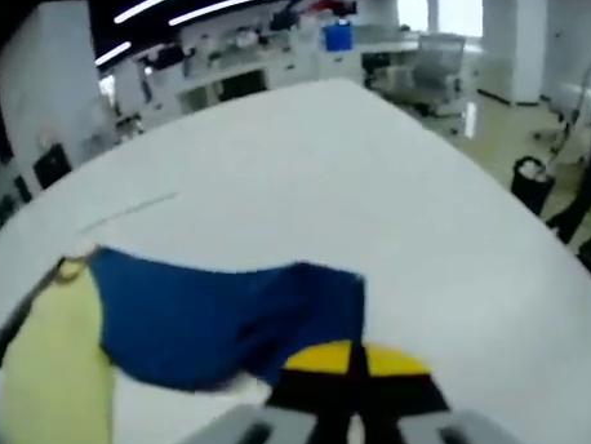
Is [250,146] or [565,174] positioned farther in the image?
[565,174]

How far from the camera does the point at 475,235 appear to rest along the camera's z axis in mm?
214

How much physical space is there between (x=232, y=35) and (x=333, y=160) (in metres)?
6.295

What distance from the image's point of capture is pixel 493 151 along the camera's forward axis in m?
1.724

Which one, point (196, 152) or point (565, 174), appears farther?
point (565, 174)

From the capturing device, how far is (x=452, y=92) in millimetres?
1581

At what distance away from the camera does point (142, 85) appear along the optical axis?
190.3 centimetres

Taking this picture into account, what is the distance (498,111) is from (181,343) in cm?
359.0

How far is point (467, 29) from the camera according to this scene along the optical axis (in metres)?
3.150

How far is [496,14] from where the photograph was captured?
208.8 cm

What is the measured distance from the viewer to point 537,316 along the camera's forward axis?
0.134 m

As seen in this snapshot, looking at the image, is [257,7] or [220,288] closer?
[220,288]

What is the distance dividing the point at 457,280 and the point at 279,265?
157 mm

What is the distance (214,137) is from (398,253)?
53.0 cm

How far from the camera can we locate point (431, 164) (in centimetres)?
32.3

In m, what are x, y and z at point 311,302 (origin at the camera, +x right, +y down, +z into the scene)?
(0.010, 0.059, 0.192)

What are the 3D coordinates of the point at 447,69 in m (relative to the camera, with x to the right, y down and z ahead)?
(1.198, -1.298, 1.730)

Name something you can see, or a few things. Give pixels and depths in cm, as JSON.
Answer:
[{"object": "blue sleeve", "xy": [217, 314], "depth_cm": 21.8}]
